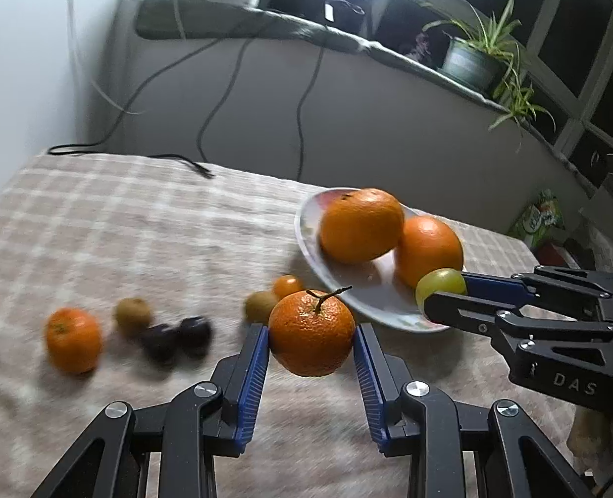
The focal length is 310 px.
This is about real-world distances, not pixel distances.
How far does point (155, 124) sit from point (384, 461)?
634 mm

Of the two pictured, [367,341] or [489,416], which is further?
[367,341]

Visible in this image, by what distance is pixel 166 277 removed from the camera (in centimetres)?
21.0

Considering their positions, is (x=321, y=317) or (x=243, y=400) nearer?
(x=243, y=400)

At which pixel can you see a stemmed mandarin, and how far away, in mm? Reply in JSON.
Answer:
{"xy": [311, 334], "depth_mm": 111}

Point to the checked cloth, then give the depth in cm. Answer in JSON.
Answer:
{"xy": [120, 231], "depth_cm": 22.4}

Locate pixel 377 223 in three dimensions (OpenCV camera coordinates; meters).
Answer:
(0.054, -0.020, 0.228)

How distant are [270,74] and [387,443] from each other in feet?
1.881

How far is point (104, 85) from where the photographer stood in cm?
42.5

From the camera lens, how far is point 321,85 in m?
0.522

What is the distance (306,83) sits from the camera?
20.23 inches

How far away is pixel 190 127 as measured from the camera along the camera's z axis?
53.7cm

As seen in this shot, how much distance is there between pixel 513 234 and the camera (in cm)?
85.1

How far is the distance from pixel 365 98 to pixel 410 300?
0.451 m

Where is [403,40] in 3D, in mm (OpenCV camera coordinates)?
(417, -912, 1048)

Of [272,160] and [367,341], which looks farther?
[272,160]

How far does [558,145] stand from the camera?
1419mm

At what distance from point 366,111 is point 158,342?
1.874ft

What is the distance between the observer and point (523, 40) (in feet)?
3.329
